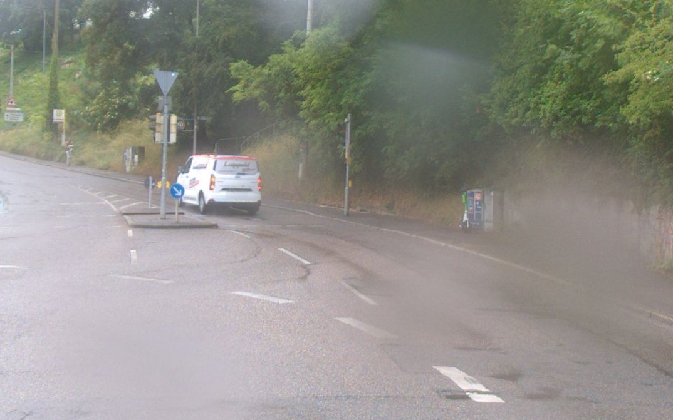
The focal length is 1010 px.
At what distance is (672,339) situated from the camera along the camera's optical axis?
436 inches

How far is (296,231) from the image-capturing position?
2795cm

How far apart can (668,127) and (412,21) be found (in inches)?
562

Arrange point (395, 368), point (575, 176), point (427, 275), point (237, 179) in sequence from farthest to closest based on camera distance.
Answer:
point (237, 179) > point (575, 176) > point (427, 275) > point (395, 368)

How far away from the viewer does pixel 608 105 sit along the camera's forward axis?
20331 mm

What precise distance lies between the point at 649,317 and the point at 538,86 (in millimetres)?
9450

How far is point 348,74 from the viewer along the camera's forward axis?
3824 centimetres

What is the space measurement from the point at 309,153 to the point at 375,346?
35745mm

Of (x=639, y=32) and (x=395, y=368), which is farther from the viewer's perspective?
(x=639, y=32)

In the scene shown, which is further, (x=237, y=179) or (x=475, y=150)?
(x=237, y=179)

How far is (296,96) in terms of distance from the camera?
4145cm

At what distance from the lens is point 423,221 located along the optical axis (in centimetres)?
3164

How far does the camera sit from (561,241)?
22795 mm

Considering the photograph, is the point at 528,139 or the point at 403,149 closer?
the point at 528,139

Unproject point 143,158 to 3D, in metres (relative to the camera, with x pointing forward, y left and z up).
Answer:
(58.92, 11.23, 2.88)

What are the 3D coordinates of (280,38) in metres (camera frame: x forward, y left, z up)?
(52.83, 2.93, 8.56)

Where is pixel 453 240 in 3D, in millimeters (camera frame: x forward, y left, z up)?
(24115, -2807, -694)

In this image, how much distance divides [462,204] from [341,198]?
9264 millimetres

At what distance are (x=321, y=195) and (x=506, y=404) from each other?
32.9 metres

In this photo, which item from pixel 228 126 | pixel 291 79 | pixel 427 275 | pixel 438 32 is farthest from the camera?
pixel 228 126

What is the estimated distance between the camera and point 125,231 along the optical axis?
26.5 m

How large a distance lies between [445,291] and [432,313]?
8.69 feet

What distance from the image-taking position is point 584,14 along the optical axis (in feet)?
63.1
